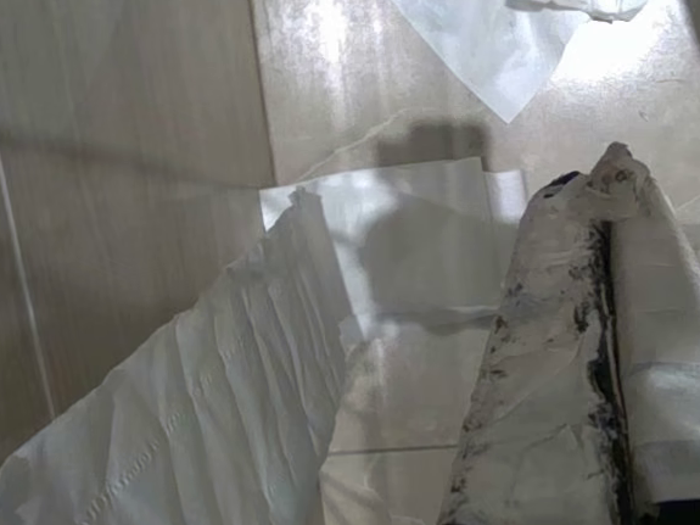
I'm trying to figure out if pixel (547, 95) or pixel (82, 221) is closer to the camera. Which? Tell me briefly.
Going with pixel (82, 221).
Where along the depth axis is pixel (515, 23), counting from the camera (cm)? Tell me briefly.
The camera is 53.2 cm from pixel (515, 23).
whats closer to the camera pixel (7, 241) or pixel (239, 195)
Tell me briefly.
Pixel (7, 241) is closest.
So how far is pixel (465, 45) from pixel (397, 72) (cm)? Tell me briefly.
About 5.2 cm apart.
